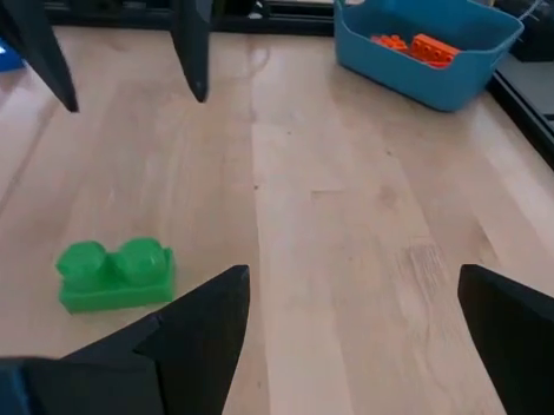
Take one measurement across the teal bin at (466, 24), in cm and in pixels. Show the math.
Actual span ≈ 18.5 cm
Edges: (336, 56), (502, 56)
Span in pixels = 502 - 336 = 166 px
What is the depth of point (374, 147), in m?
0.378
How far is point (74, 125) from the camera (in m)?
0.351
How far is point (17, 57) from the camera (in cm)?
39.3
